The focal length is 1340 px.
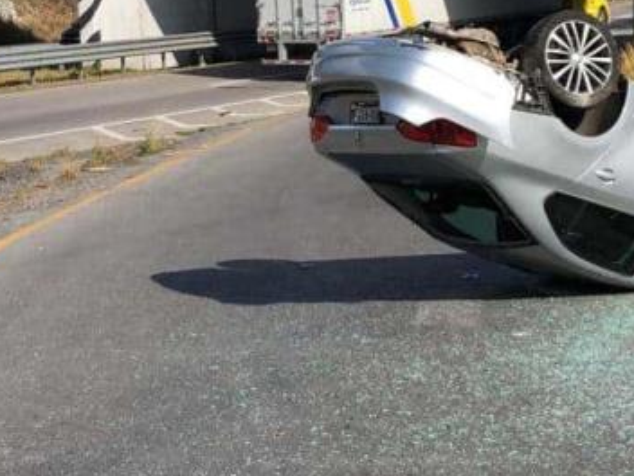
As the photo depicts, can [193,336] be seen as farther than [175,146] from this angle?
No

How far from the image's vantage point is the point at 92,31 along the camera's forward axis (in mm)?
35268

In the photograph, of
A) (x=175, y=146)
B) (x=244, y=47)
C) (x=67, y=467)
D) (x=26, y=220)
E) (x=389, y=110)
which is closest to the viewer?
(x=67, y=467)

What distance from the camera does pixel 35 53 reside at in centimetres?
3112

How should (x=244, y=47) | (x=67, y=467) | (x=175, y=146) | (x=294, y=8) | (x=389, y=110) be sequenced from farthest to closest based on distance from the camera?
(x=244, y=47), (x=294, y=8), (x=175, y=146), (x=389, y=110), (x=67, y=467)

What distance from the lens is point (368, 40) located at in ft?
22.8

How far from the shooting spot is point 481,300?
26.5 feet

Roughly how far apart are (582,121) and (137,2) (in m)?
31.1

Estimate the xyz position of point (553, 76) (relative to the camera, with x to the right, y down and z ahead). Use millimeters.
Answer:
(1241, -845, 6950)

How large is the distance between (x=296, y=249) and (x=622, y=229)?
3.31 meters

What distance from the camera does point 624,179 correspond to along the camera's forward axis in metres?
7.21

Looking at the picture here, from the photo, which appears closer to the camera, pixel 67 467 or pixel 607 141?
pixel 67 467

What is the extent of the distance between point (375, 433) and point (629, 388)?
1273mm

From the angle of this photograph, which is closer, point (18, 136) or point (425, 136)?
point (425, 136)

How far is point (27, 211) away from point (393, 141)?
272 inches

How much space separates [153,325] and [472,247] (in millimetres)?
1929

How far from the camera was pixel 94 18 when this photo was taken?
116 feet

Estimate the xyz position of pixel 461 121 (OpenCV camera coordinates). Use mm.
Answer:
(731, -585, 6702)

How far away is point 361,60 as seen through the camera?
22.6 ft

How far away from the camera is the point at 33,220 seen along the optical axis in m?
12.3

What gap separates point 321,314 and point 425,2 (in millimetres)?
24609

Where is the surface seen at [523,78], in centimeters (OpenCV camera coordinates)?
(108, -83, 694)

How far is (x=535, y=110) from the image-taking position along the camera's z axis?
22.8 ft
